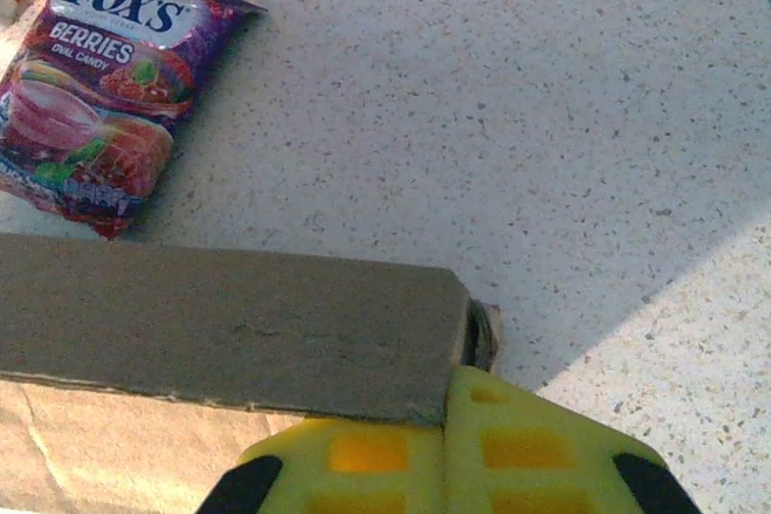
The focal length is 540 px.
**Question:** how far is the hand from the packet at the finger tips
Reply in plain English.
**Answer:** Straight-line range from the fingertips to the packet: 0.282 meters.

